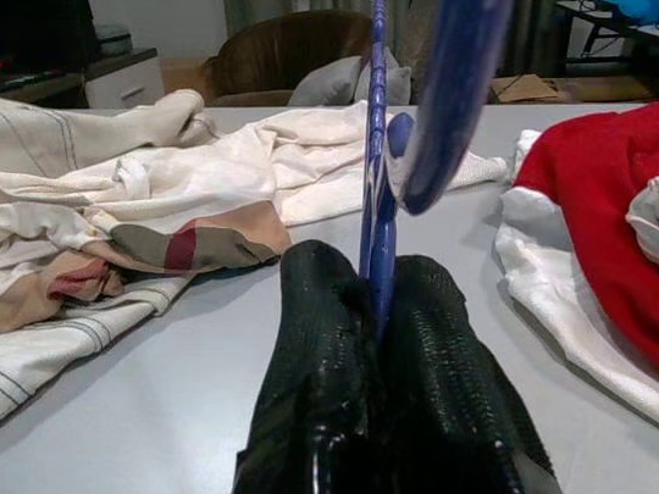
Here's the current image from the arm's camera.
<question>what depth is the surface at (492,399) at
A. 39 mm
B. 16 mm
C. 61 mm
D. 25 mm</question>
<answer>C</answer>
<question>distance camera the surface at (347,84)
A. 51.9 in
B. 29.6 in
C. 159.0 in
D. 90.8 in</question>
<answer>A</answer>
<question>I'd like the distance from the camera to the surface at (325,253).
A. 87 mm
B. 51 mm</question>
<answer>A</answer>
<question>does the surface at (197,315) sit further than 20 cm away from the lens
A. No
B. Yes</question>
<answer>B</answer>
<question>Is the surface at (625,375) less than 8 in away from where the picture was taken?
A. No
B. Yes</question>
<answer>A</answer>
